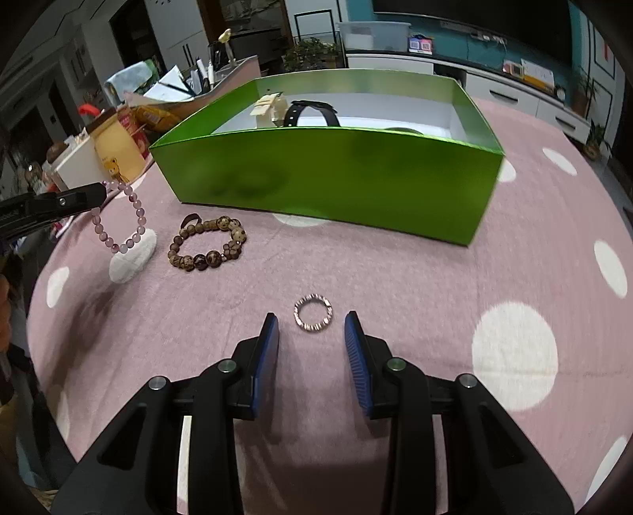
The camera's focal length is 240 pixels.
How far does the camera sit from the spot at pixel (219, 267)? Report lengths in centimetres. 16.8 cm
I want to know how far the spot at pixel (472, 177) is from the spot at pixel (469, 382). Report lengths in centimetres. 10.0 cm
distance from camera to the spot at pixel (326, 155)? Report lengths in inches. 5.2 in
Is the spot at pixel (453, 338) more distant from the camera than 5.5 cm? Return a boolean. true
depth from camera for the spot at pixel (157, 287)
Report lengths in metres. 0.168 m
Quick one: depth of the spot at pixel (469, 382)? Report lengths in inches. 2.5 in
